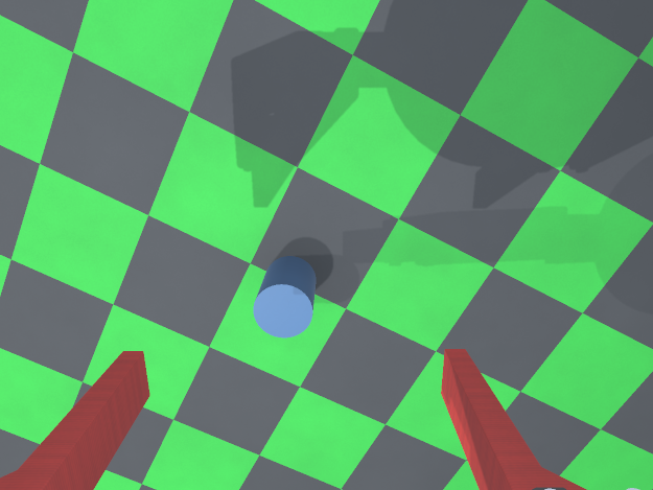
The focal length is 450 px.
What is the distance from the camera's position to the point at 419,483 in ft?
0.94

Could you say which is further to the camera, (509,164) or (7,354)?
(7,354)

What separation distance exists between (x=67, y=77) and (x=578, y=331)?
29.5cm

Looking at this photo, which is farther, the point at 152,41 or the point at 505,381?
the point at 505,381

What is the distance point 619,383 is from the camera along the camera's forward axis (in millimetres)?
260

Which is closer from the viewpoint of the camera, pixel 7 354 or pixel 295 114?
pixel 295 114

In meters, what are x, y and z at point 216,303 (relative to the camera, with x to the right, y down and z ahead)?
(-0.061, 0.032, 0.248)

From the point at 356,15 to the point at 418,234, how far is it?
0.357ft

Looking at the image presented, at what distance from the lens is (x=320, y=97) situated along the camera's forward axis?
0.21 m

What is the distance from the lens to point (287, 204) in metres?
0.23

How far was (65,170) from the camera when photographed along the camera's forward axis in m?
0.23

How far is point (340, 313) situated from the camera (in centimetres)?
24.8

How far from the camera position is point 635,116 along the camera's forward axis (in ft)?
0.69

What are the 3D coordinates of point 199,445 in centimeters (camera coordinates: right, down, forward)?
(-8.0, 12.6, 28.1)

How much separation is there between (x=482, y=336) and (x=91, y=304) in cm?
22.0

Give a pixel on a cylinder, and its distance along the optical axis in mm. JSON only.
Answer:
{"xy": [285, 298], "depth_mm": 205}

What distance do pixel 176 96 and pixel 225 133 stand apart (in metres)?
0.03

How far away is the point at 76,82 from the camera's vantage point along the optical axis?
0.21 m
